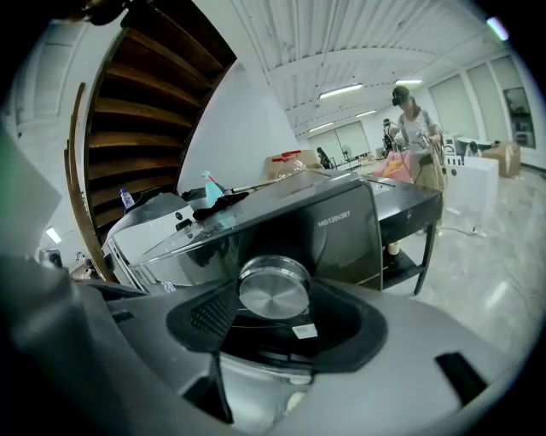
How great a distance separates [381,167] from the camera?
207.2cm

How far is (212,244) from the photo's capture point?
0.11 m

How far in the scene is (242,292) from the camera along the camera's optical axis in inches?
4.32

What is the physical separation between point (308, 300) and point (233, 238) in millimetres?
90

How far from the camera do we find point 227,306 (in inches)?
3.53

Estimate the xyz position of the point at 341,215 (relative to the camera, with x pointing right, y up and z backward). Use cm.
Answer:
(5.2, 0.0, -9.1)

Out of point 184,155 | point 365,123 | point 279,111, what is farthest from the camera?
point 365,123

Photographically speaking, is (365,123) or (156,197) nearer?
(156,197)

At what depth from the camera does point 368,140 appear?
474.6 centimetres

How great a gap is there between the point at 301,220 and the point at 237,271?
0.251 feet

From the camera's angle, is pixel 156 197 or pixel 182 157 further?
pixel 182 157

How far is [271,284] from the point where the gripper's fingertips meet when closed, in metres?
0.01

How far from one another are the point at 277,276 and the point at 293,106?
14.512 feet

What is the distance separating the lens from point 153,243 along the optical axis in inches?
18.90

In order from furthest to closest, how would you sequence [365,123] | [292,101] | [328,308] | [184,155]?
1. [365,123]
2. [292,101]
3. [184,155]
4. [328,308]

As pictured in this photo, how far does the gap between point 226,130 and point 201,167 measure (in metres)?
0.58

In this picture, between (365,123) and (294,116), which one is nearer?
(294,116)

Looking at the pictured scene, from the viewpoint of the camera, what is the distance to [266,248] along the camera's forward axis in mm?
105

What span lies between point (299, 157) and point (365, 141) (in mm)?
6801

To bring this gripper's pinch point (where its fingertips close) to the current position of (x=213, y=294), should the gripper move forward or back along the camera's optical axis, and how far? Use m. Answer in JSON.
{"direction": "back", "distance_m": 0.031}

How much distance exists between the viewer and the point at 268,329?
0.452ft

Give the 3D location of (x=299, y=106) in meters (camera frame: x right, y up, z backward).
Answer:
(0.811, 3.233, -3.099)

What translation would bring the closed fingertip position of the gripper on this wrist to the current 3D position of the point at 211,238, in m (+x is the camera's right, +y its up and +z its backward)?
(-0.050, 0.032, -0.006)

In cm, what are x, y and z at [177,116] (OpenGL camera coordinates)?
(-108.2, 112.6, -104.5)

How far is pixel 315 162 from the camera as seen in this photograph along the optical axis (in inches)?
48.73

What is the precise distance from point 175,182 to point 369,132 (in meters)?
7.48

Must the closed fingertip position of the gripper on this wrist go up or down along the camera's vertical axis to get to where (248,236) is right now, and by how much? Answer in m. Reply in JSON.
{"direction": "up", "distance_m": 0.035}
